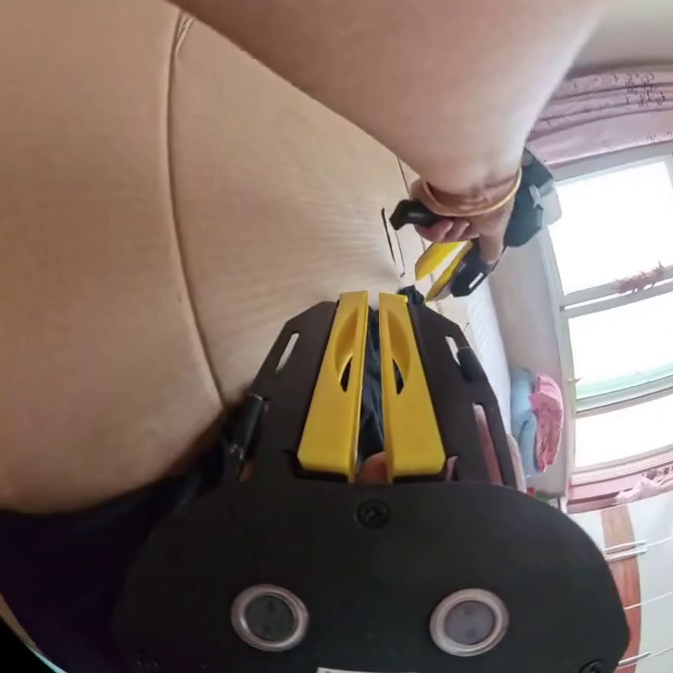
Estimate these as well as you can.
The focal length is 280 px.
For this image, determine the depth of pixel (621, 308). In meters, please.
1.532
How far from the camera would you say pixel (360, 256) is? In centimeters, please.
39.8
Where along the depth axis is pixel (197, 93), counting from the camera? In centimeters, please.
18.6
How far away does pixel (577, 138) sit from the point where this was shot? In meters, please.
1.076
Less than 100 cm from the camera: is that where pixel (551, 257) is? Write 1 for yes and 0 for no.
0
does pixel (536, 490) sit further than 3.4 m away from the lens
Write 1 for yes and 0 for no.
0
